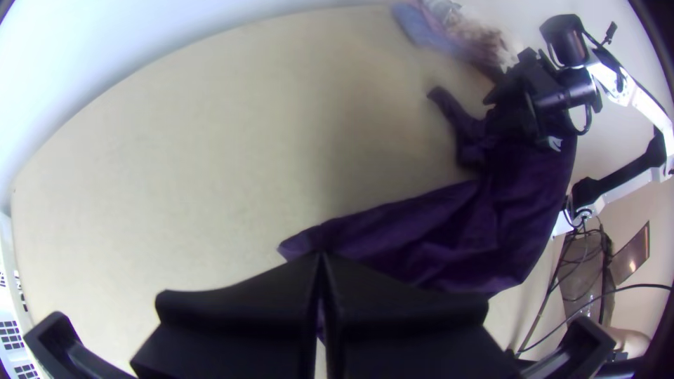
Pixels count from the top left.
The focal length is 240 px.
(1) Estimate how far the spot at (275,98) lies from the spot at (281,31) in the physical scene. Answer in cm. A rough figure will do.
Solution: 17
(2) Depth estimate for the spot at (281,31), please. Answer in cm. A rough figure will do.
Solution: 35
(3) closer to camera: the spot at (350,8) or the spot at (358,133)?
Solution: spot at (358,133)
